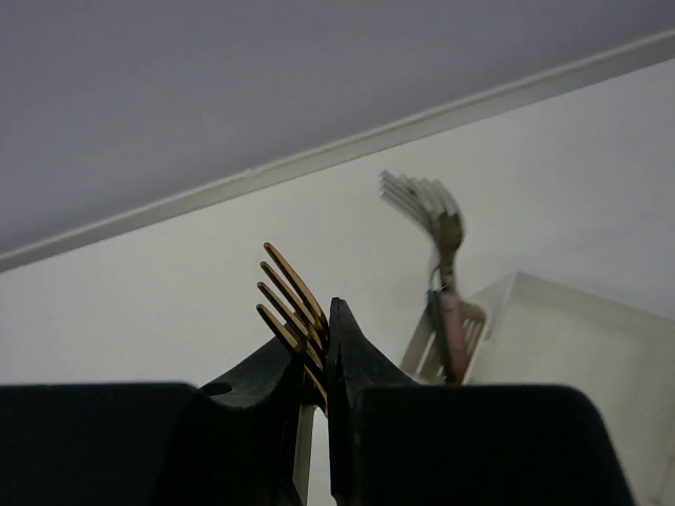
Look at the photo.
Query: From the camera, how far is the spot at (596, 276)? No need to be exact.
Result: 37 cm.
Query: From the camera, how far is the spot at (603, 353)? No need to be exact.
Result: 35 cm.
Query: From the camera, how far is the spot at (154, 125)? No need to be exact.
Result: 46 cm.
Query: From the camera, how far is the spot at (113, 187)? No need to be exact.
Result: 58 cm.
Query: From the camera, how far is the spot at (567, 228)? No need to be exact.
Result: 39 cm.
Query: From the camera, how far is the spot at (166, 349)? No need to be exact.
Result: 52 cm.
